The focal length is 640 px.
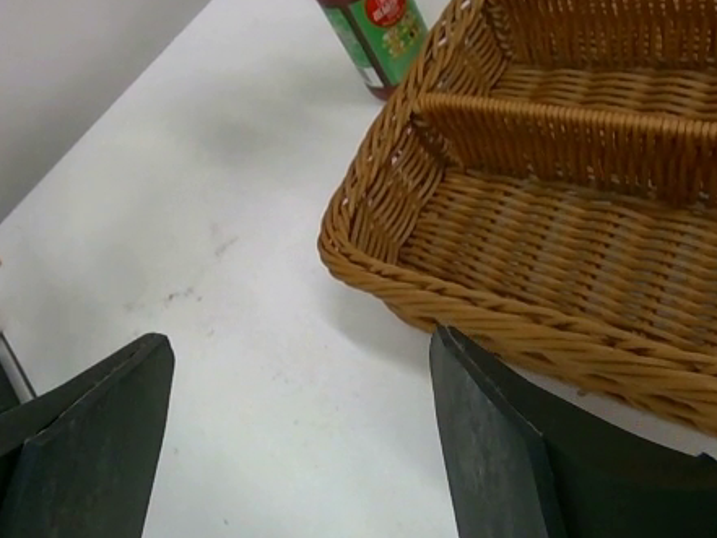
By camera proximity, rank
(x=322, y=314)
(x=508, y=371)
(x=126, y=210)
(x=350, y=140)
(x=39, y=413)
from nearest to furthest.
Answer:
(x=39, y=413)
(x=508, y=371)
(x=322, y=314)
(x=350, y=140)
(x=126, y=210)

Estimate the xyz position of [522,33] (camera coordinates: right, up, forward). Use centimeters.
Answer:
(9.2, 13.3, 36.4)

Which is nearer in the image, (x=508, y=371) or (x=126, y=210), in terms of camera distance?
(x=508, y=371)

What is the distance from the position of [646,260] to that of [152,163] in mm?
395

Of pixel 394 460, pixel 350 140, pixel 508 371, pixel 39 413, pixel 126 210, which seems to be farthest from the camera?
pixel 126 210

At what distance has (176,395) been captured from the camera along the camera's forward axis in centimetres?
37.9

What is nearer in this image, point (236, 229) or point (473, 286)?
point (473, 286)

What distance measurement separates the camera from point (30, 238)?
1.833ft

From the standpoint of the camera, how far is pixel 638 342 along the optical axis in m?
0.221

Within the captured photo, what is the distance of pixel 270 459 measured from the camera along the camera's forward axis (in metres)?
0.327

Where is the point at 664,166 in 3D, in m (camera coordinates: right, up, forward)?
(0.129, 0.044, 0.277)

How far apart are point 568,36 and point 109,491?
0.334 metres

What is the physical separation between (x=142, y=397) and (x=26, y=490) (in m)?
0.047

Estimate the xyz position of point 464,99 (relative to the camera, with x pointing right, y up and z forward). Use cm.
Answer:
(5.0, 8.1, 30.8)

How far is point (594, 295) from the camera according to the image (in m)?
0.291

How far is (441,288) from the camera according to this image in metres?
0.265

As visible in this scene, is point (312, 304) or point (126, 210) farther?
point (126, 210)

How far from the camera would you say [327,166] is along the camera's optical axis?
1.396ft

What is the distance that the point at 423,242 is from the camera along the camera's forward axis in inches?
13.53

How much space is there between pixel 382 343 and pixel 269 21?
358mm

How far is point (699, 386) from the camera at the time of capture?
202 mm

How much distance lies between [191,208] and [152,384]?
14.04 inches

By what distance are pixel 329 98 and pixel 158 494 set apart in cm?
28.9
